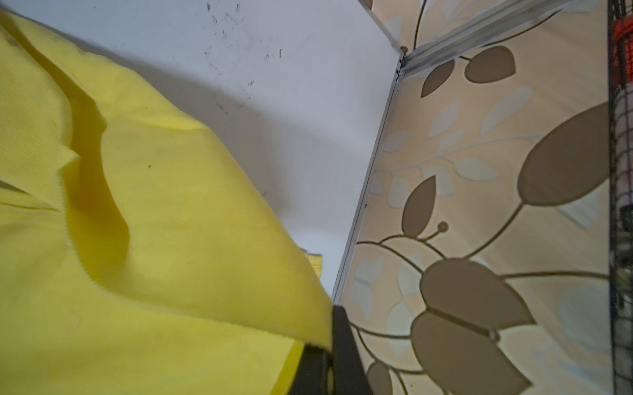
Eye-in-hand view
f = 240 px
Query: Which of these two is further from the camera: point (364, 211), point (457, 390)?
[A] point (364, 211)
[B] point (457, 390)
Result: [A] point (364, 211)
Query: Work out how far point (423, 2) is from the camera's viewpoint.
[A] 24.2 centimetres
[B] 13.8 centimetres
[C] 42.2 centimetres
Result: [C] 42.2 centimetres
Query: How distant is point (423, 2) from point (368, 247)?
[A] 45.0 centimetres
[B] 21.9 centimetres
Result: [A] 45.0 centimetres
